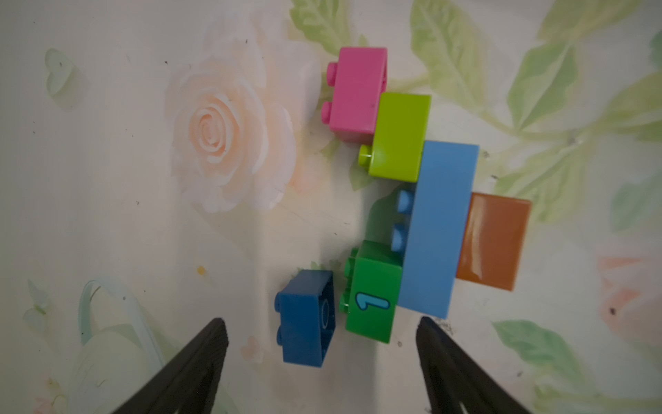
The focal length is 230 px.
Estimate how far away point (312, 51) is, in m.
0.133
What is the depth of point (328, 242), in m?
0.137
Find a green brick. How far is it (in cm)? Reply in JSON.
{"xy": [373, 266], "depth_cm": 10.3}
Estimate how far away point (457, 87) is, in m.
0.115
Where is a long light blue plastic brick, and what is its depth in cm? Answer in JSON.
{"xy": [442, 197], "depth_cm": 9.1}
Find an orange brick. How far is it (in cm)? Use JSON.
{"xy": [495, 232], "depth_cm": 8.9}
